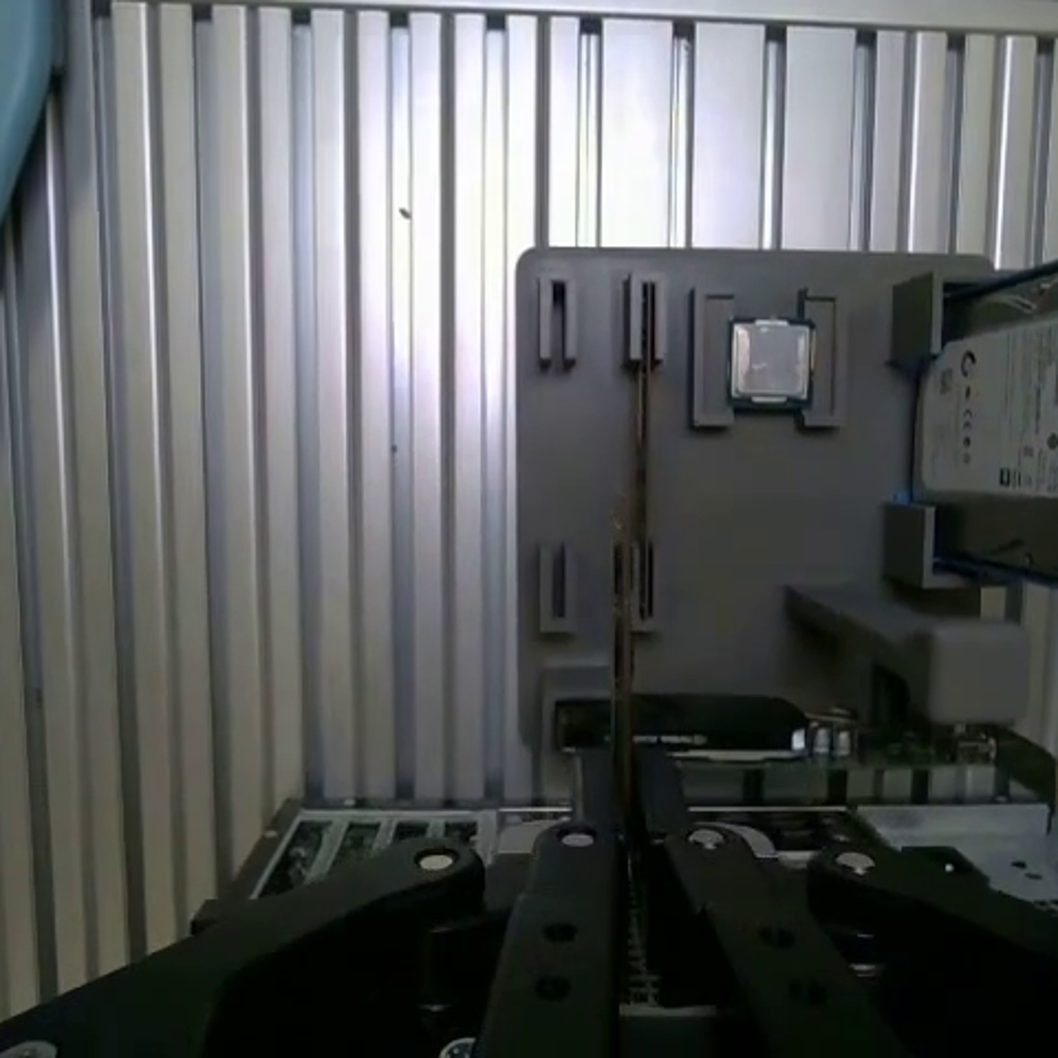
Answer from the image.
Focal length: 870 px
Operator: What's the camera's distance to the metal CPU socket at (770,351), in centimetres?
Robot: 35.6
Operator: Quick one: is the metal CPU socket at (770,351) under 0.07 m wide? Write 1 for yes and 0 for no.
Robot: 1
